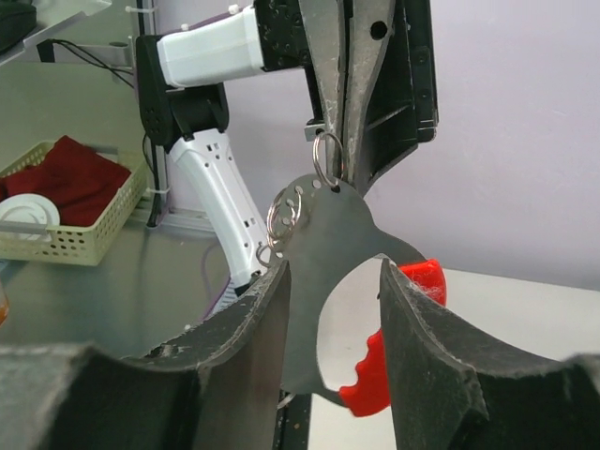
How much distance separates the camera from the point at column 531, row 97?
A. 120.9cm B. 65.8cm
B
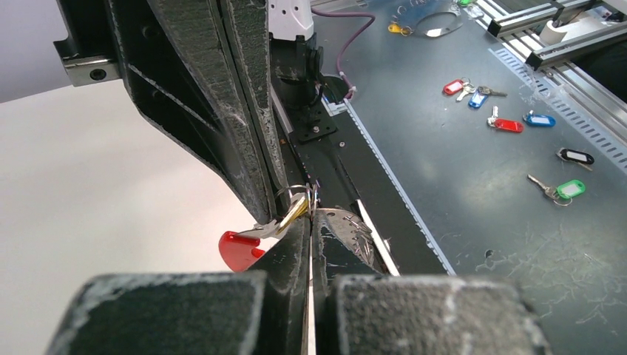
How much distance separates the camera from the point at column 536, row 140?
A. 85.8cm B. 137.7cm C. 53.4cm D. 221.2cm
C
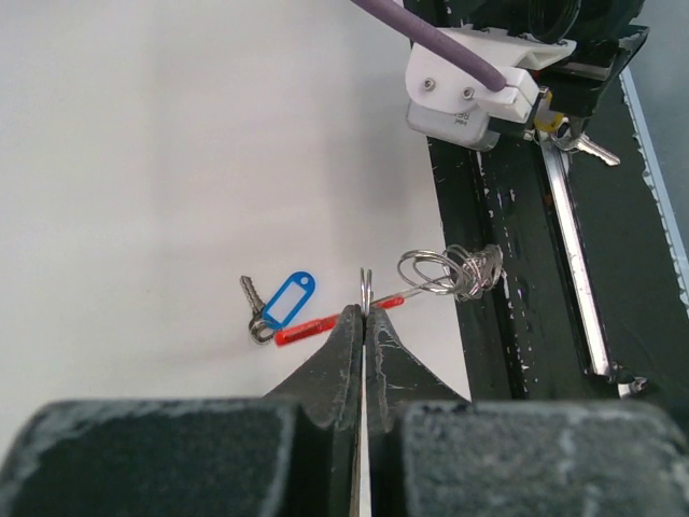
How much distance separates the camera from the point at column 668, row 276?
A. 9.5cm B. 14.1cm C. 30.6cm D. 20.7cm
C
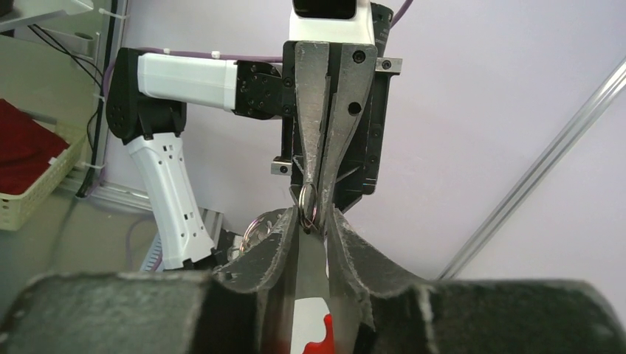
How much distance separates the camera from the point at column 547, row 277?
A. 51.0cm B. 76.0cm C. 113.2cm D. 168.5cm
B
